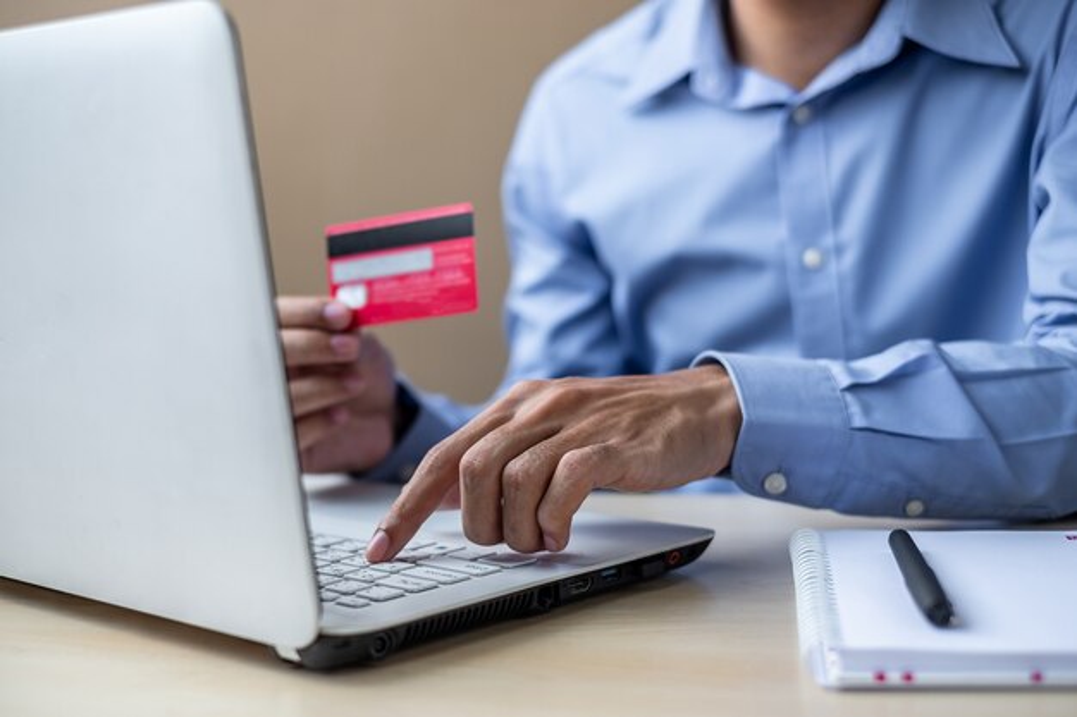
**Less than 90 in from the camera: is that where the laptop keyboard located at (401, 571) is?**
yes

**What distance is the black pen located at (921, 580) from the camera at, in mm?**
995 mm

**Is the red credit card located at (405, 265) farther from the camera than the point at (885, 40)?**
no

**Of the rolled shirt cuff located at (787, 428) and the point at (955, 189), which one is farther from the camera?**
the point at (955, 189)

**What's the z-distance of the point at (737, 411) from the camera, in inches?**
47.0 in

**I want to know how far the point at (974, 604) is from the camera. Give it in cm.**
98.8 cm

